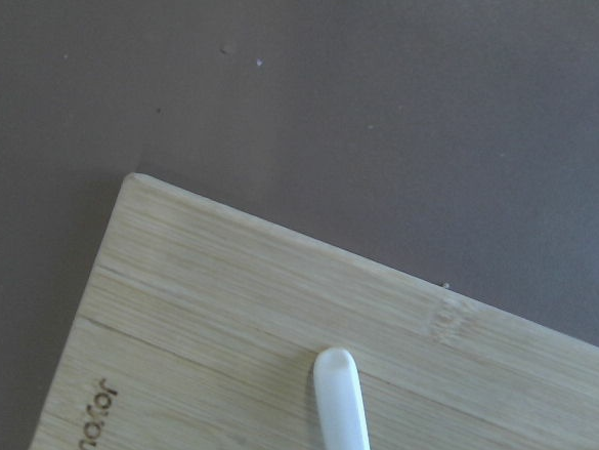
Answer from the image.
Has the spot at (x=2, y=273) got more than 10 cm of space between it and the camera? Yes
